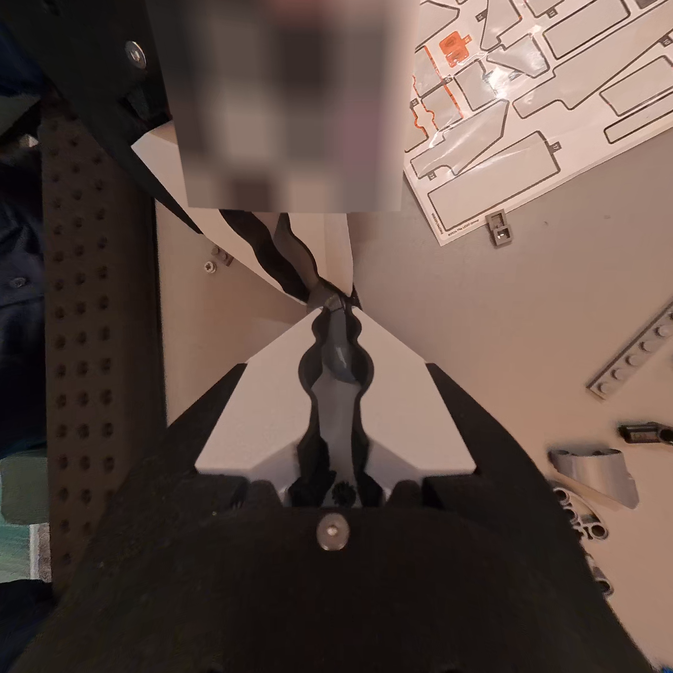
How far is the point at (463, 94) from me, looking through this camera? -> 149 mm
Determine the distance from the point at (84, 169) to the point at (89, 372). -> 150 mm
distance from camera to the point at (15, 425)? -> 264 mm
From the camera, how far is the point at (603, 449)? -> 123 mm
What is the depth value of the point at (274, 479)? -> 67 mm
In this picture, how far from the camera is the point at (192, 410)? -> 77 mm
